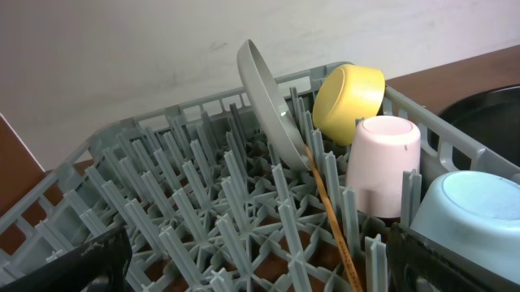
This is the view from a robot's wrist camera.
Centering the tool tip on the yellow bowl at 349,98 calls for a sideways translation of 4.4 inches right.
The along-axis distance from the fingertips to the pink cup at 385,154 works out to 5.5 inches.
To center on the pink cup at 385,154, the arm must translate right.
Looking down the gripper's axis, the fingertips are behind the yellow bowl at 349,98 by 10.0 inches.
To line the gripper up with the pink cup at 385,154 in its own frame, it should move 4.4 inches right and 1.5 inches down.
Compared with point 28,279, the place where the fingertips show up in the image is higher.
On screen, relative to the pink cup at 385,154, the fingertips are lower.
